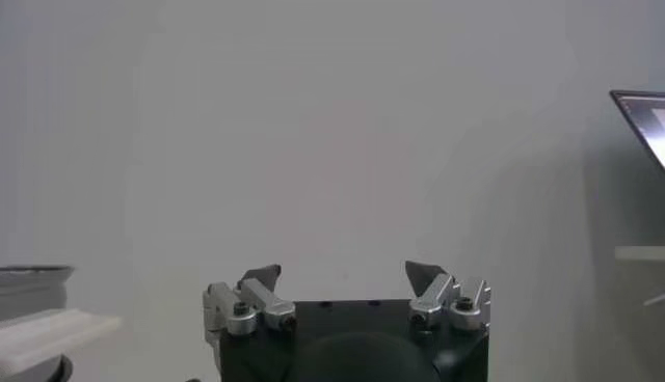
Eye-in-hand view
Please report the distance between the lens and the spot at pixel (466, 30).
The range from the camera to the spot at pixel (466, 30) is 57.5 centimetres.
Could you estimate how far the spot at pixel (626, 290) is from the camera?
The spot at pixel (626, 290) appears at a camera distance of 52.9 centimetres.
30 centimetres: is the spot at pixel (109, 354) farther than that from the camera? (yes/no)
yes
Range to the spot at pixel (564, 312)?
From where the picture was taken, the spot at pixel (564, 312) is about 51.8 centimetres away.
